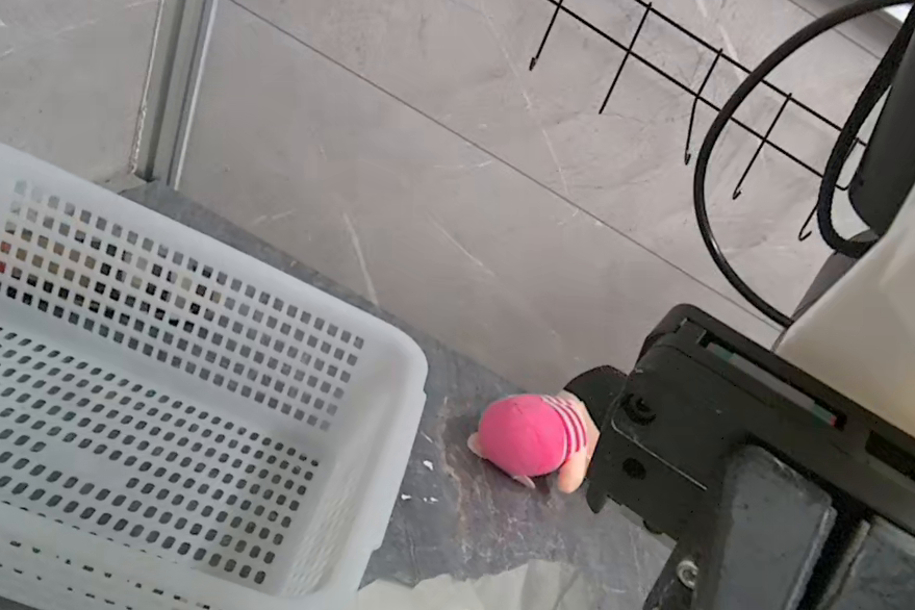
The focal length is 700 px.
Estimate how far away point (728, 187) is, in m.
0.709
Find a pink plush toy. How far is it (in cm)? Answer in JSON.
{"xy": [537, 432], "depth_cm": 62.6}
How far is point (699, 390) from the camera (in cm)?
14.0
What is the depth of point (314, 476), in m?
0.525
